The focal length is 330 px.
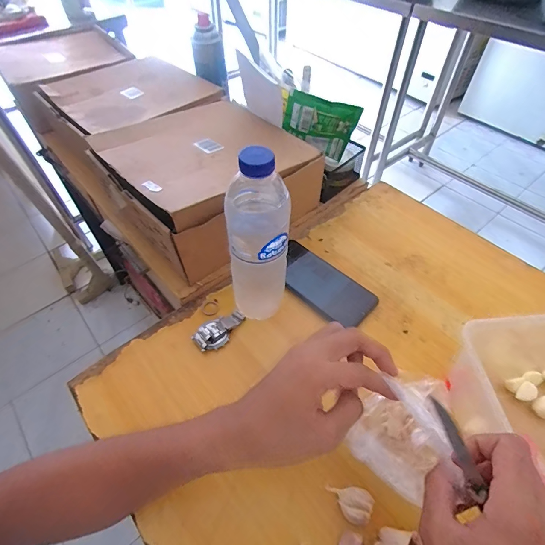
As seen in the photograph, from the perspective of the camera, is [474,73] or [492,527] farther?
[474,73]

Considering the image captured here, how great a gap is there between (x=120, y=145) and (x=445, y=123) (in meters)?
2.24

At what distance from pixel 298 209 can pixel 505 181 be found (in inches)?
70.52

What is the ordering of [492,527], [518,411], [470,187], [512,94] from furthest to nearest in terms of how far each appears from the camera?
[512,94]
[470,187]
[518,411]
[492,527]

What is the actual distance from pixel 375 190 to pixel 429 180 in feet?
4.53

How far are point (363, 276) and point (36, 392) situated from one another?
1.16 metres

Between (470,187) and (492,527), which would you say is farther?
(470,187)

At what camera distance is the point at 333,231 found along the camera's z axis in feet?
1.78

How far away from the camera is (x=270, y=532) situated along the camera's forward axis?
305 mm

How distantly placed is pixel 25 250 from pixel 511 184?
241.8cm

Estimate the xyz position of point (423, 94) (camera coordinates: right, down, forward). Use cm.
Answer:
(102.3, -121.1, 225.8)

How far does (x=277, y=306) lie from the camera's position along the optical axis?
1.447 ft

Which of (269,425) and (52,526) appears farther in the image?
(52,526)

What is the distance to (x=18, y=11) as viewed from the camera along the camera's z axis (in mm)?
934

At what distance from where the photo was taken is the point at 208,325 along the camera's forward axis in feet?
1.38

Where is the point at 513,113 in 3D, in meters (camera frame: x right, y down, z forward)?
(1.428, -0.944, 1.973)

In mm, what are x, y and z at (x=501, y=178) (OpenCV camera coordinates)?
(1244, -511, 1804)

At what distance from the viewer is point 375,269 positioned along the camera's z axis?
496mm

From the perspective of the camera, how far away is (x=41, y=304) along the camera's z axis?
1343mm

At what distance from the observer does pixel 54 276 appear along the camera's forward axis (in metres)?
1.42

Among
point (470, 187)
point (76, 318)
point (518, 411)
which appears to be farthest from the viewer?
point (470, 187)

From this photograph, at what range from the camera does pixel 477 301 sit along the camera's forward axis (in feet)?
1.49

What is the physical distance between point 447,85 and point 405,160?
0.40m
